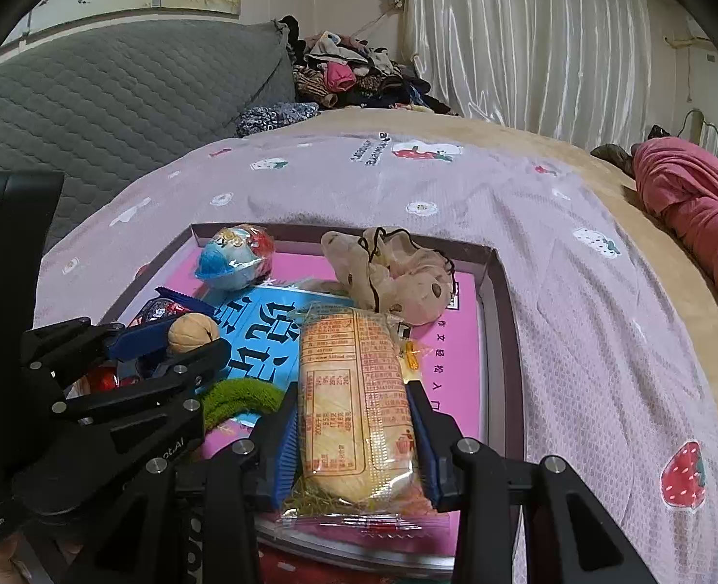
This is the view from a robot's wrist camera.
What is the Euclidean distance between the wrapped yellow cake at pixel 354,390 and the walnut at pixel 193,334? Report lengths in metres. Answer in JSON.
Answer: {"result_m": 0.107}
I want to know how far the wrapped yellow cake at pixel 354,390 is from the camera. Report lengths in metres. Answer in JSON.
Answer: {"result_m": 0.097}
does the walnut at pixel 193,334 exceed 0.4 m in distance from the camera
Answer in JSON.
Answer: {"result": false}
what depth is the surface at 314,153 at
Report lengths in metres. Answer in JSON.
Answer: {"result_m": 0.520}
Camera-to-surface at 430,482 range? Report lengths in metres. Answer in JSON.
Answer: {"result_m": 0.064}
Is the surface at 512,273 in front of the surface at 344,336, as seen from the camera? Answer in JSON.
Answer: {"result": false}
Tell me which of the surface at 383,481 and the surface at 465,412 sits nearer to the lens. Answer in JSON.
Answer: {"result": "surface at 383,481"}
